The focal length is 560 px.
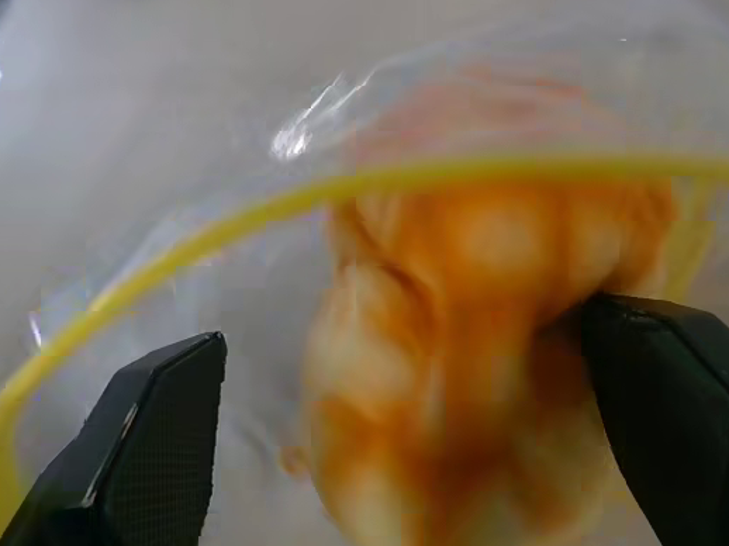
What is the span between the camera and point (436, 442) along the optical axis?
0.085 meters

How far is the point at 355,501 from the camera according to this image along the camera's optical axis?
89 millimetres

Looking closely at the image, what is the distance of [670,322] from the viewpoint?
74mm

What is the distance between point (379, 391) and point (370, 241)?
0.025 meters

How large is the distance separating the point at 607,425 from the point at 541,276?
2.7 cm

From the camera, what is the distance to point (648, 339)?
0.242ft

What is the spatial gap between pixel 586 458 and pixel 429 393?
0.094 feet

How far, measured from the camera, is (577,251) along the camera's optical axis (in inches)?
3.37

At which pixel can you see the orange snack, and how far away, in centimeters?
[469,372], 8.4 centimeters

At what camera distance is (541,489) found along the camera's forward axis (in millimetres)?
87

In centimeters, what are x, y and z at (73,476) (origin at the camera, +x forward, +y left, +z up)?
(5.9, 3.2, -2.2)

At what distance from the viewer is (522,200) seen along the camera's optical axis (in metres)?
0.084

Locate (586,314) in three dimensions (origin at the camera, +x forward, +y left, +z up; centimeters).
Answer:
(9.0, -3.6, -0.7)

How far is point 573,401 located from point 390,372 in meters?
0.030

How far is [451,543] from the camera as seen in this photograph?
0.283 ft
